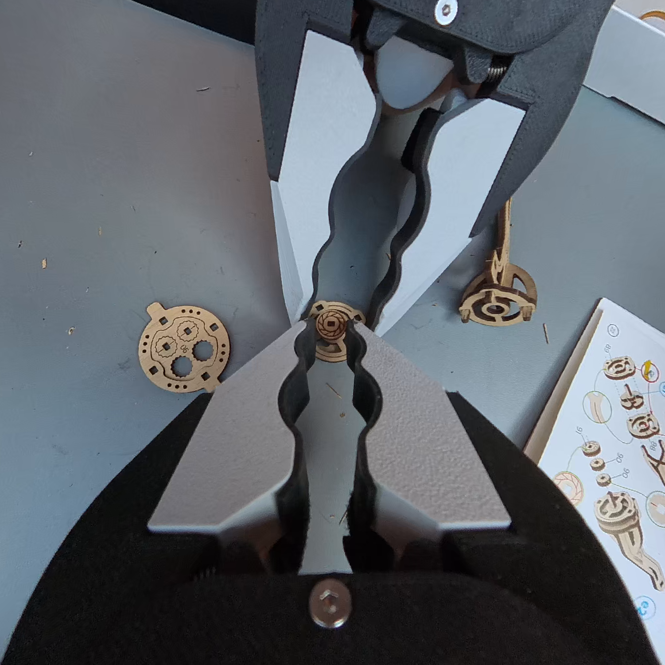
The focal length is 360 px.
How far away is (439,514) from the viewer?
0.208ft

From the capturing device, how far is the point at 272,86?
0.111 m

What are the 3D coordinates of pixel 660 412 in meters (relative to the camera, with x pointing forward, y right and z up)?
(0.168, 0.158, -0.039)

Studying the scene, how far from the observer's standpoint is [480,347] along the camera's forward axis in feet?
0.579

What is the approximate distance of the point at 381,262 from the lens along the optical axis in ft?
0.596

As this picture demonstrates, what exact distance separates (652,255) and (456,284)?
107 mm

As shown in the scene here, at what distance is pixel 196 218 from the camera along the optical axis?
0.181 metres

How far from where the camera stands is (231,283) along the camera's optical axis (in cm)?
17.6

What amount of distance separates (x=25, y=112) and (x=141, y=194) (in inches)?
2.80

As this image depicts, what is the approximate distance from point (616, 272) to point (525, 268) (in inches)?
1.92

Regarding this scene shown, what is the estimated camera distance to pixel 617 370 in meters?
0.171

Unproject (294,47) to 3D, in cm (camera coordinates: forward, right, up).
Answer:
(10.7, -1.1, 8.0)

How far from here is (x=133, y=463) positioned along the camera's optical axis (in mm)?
75

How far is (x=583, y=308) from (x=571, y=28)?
12.3cm

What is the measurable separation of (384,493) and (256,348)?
116 millimetres

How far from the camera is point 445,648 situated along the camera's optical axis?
4.3 cm

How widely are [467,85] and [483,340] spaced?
0.106 meters

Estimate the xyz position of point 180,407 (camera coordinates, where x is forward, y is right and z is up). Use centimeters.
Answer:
(16.5, -7.1, -3.6)
